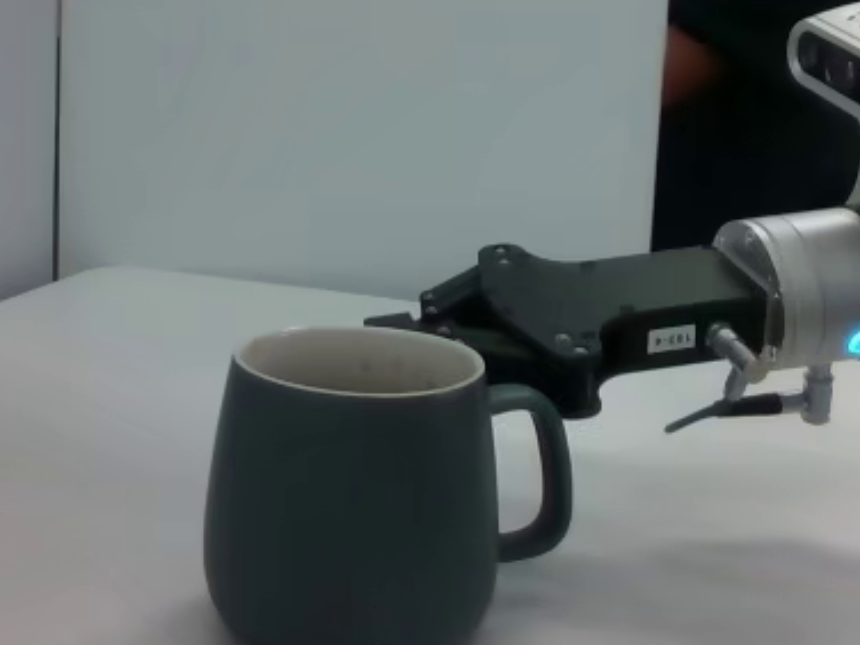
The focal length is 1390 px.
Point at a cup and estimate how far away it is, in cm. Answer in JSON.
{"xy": [357, 547], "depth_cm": 41.3}
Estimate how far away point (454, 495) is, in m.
0.422
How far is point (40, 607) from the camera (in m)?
0.463
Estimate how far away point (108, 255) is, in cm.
99.8
